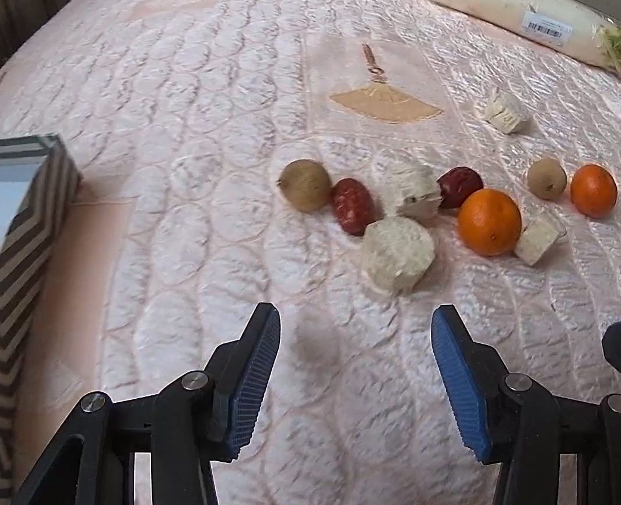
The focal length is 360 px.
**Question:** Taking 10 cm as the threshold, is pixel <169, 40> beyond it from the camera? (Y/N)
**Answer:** Y

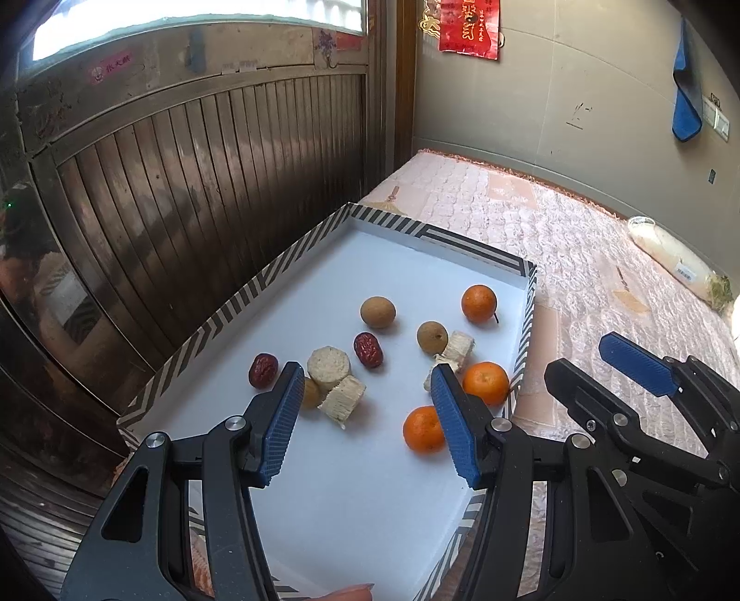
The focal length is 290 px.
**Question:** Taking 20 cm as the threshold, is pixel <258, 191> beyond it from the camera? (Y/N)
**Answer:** Y

